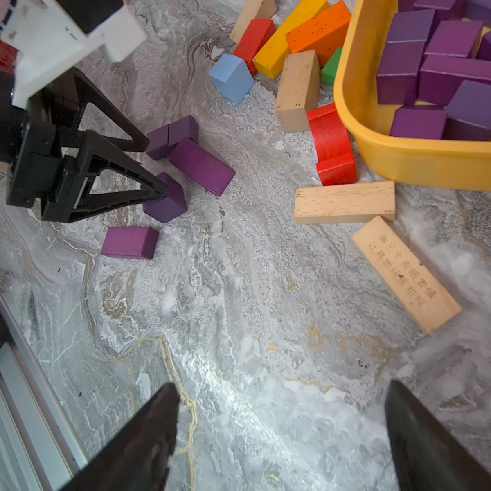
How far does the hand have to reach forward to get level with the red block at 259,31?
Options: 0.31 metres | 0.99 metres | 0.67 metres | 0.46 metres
0.31 metres
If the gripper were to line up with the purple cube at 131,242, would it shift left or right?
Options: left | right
left
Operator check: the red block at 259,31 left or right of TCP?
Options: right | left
left
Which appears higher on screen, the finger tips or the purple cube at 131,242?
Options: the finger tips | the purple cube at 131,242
the purple cube at 131,242
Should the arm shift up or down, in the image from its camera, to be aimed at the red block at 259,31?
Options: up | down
up
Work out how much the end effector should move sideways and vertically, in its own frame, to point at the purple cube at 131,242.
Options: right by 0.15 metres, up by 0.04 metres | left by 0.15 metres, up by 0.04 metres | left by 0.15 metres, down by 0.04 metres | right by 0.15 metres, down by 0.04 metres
left by 0.15 metres, down by 0.04 metres
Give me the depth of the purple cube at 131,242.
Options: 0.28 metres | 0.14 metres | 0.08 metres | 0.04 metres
0.28 metres
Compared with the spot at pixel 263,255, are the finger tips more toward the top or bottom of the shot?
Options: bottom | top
bottom
